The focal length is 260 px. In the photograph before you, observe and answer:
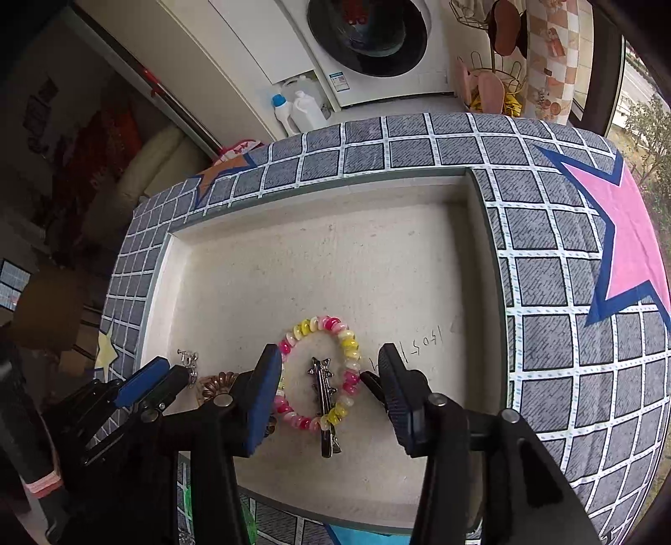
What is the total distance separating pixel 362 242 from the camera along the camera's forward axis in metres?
0.181

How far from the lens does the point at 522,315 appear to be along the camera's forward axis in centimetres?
12.5

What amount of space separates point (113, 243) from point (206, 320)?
1.483 m

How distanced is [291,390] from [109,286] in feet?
1.426

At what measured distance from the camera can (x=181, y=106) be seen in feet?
2.332

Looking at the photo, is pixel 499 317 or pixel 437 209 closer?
pixel 499 317

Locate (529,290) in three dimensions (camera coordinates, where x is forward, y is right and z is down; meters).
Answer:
(0.127, 0.128, 0.003)

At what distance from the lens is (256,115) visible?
886 millimetres

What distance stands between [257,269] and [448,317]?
0.497 feet

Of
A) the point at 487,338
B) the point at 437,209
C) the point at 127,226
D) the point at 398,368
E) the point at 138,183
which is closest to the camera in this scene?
the point at 398,368

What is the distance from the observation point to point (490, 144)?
0.546 feet

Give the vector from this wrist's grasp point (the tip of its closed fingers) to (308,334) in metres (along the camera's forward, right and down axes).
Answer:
(0.043, -0.014, -0.004)

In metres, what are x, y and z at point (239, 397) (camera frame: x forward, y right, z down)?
(0.080, -0.031, 0.039)

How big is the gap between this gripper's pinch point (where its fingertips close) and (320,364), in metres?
0.028

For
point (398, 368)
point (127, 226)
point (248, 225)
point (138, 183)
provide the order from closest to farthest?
point (398, 368)
point (248, 225)
point (138, 183)
point (127, 226)

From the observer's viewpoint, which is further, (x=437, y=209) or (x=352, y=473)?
(x=437, y=209)

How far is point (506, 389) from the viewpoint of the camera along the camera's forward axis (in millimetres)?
90

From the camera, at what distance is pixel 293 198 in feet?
0.606

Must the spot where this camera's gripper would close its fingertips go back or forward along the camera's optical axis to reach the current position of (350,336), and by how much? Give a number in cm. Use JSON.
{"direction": "forward", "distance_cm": 1.9}

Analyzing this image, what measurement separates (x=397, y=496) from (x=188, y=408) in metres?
0.189

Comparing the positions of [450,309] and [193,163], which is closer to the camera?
[450,309]

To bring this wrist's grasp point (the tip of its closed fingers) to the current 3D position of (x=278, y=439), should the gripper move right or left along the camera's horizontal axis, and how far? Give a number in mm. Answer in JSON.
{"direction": "left", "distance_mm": 36}

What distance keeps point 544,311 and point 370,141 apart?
0.203 meters

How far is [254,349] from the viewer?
0.186 metres

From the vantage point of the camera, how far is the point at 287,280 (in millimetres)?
195

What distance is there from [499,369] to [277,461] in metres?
0.153

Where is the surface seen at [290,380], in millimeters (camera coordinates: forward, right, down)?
(166, -26, 64)
